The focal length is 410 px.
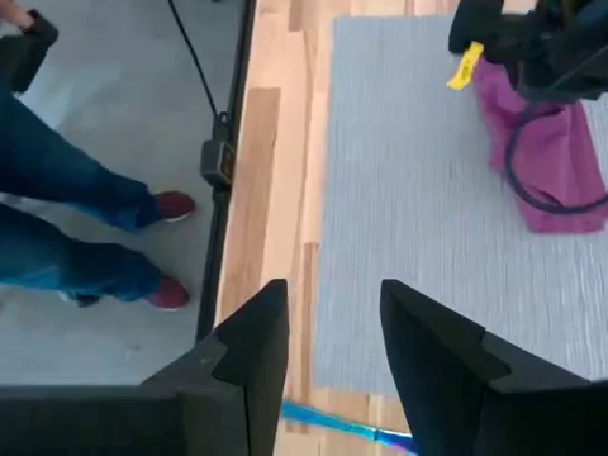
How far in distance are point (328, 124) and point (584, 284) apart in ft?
1.15

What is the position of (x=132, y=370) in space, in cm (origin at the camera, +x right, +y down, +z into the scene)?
(-56.5, 46.9, 133.8)

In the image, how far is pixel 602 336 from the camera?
1.412 ft

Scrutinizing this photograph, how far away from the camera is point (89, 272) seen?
3.348 feet

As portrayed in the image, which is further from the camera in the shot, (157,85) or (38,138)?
(157,85)

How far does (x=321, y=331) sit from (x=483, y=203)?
242 millimetres

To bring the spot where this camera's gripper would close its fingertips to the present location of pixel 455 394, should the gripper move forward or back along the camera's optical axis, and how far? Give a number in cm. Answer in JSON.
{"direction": "back", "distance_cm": 4.2}

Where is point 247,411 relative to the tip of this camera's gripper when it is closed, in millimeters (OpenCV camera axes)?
(-17, 7, -52)

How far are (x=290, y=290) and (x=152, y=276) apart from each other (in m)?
0.89

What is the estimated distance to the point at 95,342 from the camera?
1.38 meters

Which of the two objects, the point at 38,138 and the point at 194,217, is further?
the point at 194,217

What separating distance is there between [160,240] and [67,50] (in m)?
1.01

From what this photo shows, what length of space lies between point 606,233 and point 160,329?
1.27 m

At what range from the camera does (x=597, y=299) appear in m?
0.44

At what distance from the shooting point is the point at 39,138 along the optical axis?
0.89m

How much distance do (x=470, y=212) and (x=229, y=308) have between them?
30.7 centimetres

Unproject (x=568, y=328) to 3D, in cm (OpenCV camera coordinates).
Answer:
(28.1, 10.7, 43.6)

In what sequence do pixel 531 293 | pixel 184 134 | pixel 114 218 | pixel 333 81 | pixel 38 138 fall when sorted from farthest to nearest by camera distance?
pixel 184 134 → pixel 114 218 → pixel 38 138 → pixel 333 81 → pixel 531 293

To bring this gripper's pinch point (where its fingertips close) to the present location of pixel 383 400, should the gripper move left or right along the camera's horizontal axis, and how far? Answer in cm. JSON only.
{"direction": "right", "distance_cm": 7.6}

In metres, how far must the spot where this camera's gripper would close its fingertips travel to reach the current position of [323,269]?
0.38

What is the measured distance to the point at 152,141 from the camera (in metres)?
1.59

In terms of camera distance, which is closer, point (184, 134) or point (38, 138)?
point (38, 138)

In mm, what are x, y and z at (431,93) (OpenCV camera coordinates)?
(165, -175, 534)

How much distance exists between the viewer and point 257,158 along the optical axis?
0.54 meters

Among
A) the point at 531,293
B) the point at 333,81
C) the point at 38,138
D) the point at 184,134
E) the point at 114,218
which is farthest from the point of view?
the point at 184,134

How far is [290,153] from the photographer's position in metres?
0.54

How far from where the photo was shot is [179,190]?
1511 mm
